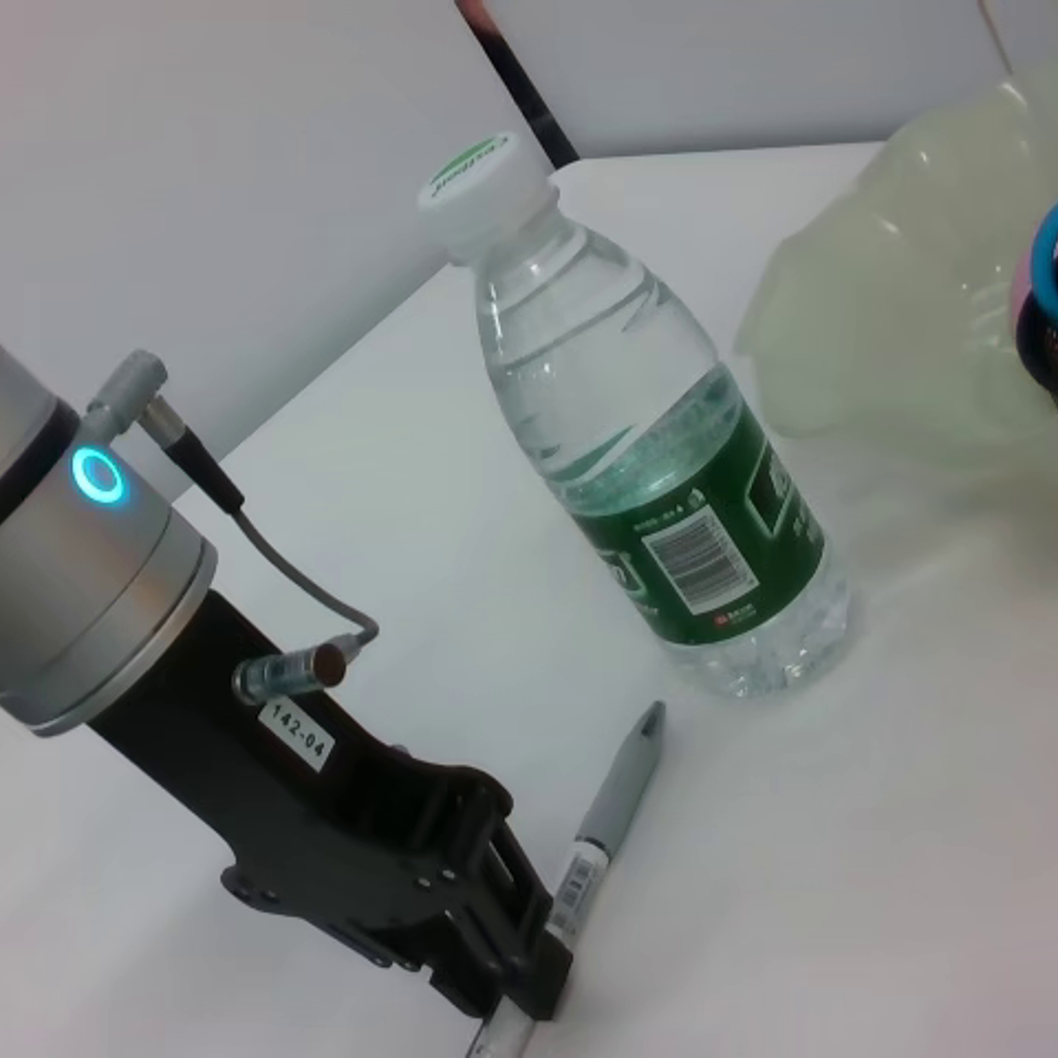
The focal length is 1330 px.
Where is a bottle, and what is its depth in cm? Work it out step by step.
Pixel: (646, 441)
Edge pixels: (457, 157), (806, 680)
Apparent span = √((806 - 457)² + (680 - 157)²) = 629 px
Actual span ≈ 18.0 cm
Distance = focal length × actual span / apparent span = 1330 × 18.0 / 629 = 38.1 cm
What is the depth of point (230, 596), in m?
0.69
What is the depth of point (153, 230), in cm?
82.7
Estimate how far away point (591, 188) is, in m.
0.85
